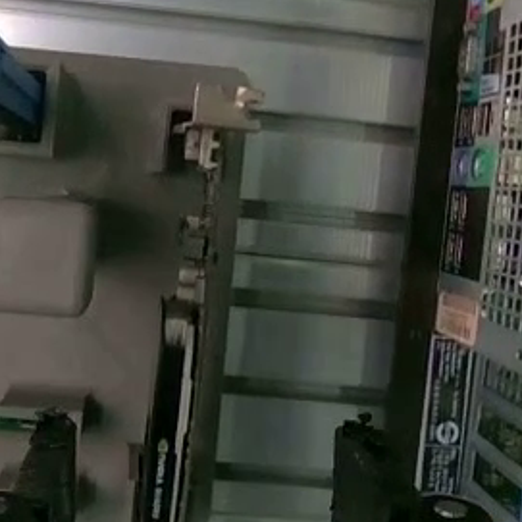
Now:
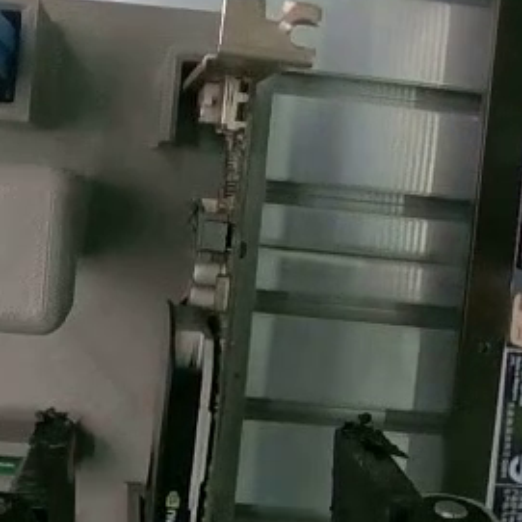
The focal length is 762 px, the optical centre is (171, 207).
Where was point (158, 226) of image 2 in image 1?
[154, 237]
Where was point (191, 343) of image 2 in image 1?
[177, 328]
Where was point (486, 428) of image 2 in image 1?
[418, 400]
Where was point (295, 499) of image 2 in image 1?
[267, 459]
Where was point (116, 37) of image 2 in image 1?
[120, 85]
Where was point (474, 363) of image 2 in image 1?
[408, 347]
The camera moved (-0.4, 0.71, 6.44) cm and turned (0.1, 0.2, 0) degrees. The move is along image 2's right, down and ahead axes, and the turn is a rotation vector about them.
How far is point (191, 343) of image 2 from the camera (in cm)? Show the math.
In image 1: (177, 328)
Lens distortion: small
Corrected for the turn = (177, 328) rotated by (-0.1, -0.2, 0) degrees = (174, 329)
Parallax in x = 174 - 191 = -17 px
Pixels from centre = 174 - 171 = 3 px
Depth = (focal length * move right - pixels from centre * move ahead) / parallax = (762 * (-0.4) - 3 * 6.44) / (-17) = (-304.8 - 19.32) / (-17) = -324.12 / (-17) = 19.1 cm
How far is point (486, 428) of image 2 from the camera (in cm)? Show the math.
In image 1: (418, 400)
Lens distortion: small
Corrected for the turn = (418, 400) rotated by (-0.1, -0.2, 0) degrees = (415, 401)
Parallax in x = 415 - 486 = -71 px
Pixels from centre = 415 - 171 = 244 px
Depth = (focal length * move right - pixels from centre * move ahead) / parallax = (762 * (-0.4) - 244 * 6.44) / (-71) = (-304.8 - 1571.36) / (-71) = -1876.16 / (-71) = 26.4 cm
